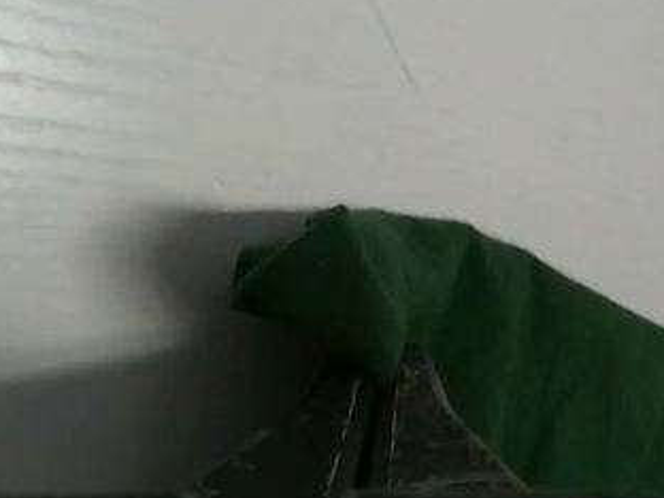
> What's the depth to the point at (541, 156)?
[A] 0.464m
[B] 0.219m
[B] 0.219m
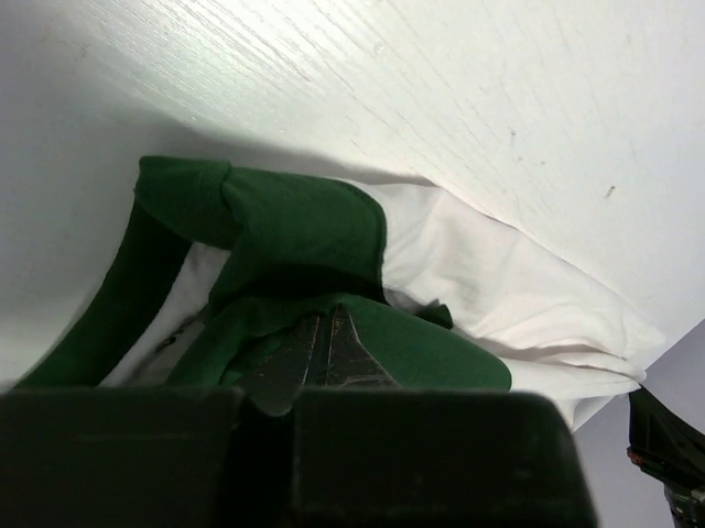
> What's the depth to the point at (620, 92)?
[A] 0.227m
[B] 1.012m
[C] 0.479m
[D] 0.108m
[A] 0.227m
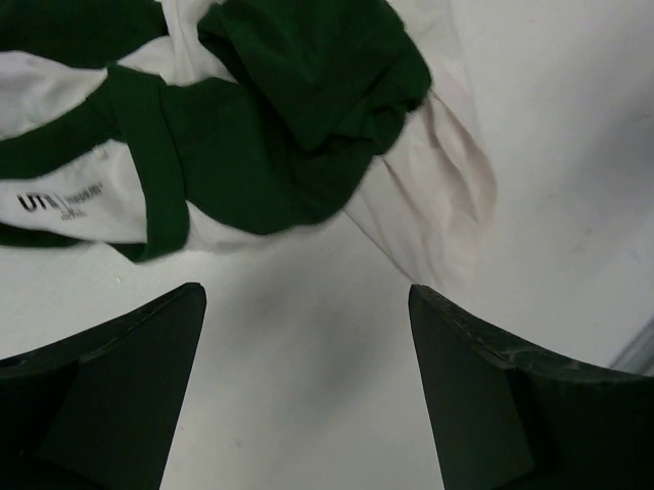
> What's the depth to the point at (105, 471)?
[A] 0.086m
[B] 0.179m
[A] 0.086m
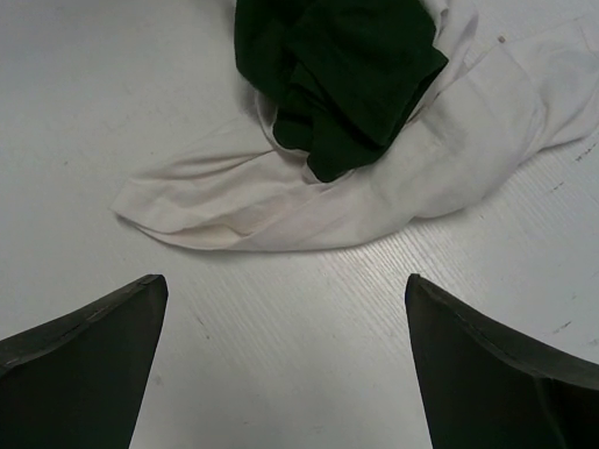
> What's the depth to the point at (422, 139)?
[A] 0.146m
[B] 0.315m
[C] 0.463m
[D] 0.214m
[B] 0.315m
